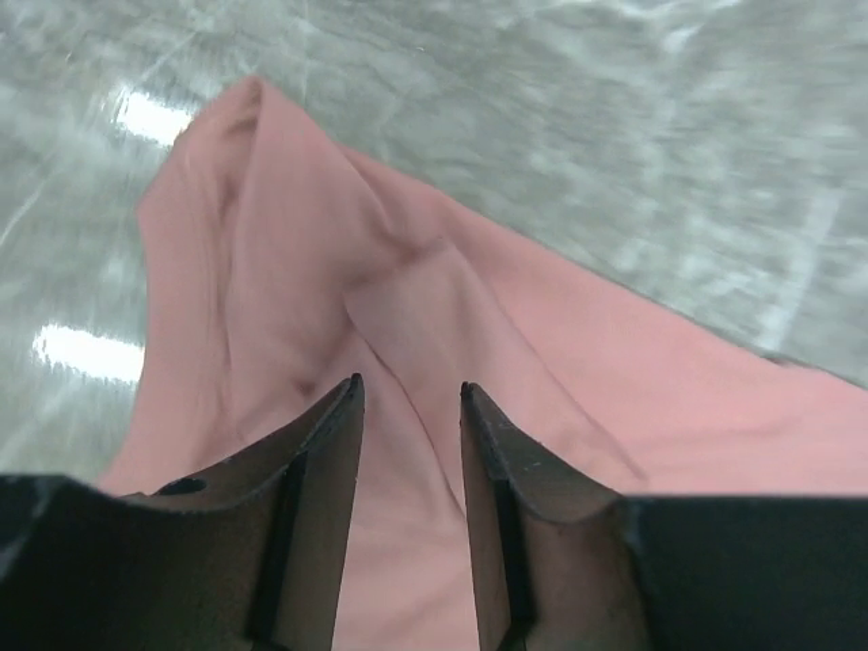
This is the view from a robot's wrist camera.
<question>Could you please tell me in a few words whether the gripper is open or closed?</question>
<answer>It is open.</answer>
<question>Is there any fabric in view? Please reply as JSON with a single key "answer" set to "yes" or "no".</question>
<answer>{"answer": "yes"}</answer>
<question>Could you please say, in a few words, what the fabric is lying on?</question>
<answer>A shiny grey surface.</answer>
<question>How far does the TCP still need to travel forward to reach the level of the wrinkled pink cloth at x=543, y=353? Report lengths in cm.</question>
<answer>8.0</answer>
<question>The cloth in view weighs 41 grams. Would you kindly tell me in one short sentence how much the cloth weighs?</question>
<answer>The cloth weighs 41 grams.</answer>
